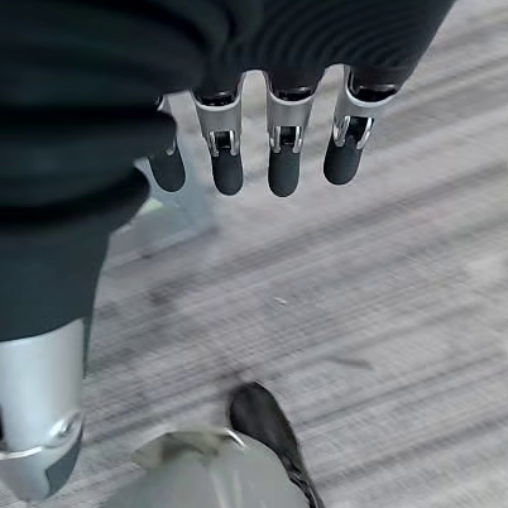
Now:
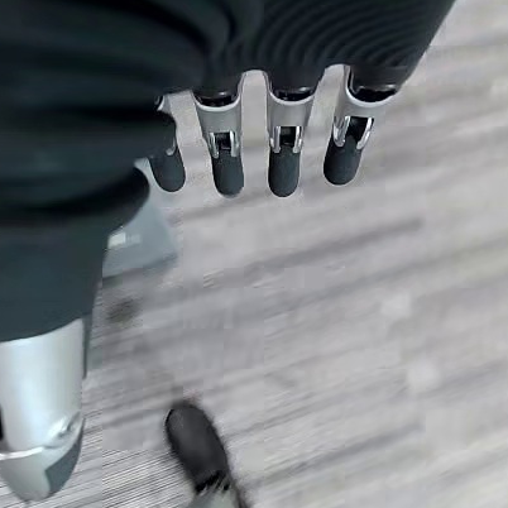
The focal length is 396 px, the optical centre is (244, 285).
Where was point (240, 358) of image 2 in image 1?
[302, 338]
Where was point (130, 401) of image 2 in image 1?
[184, 390]
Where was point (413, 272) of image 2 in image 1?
[504, 226]
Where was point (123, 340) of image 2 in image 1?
[167, 324]
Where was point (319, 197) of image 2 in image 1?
[379, 151]
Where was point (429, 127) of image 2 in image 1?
[505, 58]
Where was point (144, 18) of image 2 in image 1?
on the gripper
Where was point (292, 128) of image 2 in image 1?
on the gripper
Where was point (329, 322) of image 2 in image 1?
[403, 292]
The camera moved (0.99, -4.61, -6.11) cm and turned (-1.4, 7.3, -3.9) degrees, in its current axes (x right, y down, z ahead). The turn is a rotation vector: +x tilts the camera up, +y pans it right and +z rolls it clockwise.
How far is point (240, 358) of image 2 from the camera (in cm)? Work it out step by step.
Match in image 1: (302, 338)
Lens distortion: small
With the camera's turn undone = (302, 338) rotated by (1.4, -7.3, 3.9) degrees = (248, 330)
Disparity in y = 330 - 358 = -28 px
Pixels from centre = 330 - 285 = 45 px
Depth = (focal length * move down - pixels from centre * move ahead) / disparity = (396 * (-4.61) - 45 * (-6.11)) / (-28) = (-1825.56 - (-274.95)) / (-28) = -1550.61 / (-28) = 55.4 cm
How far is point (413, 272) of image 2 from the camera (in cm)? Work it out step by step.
Match in image 1: (504, 226)
Lens distortion: small
With the camera's turn undone = (504, 226) rotated by (1.4, -7.3, 3.9) degrees = (441, 236)
Disparity in y = 236 - 272 = -36 px
Pixels from centre = 236 - 285 = -49 px
Depth = (focal length * move down - pixels from centre * move ahead) / disparity = (396 * (-4.61) - (-49) * (-6.11)) / (-36) = (-1825.56 - 299.39) / (-36) = -2124.95 / (-36) = 59.0 cm
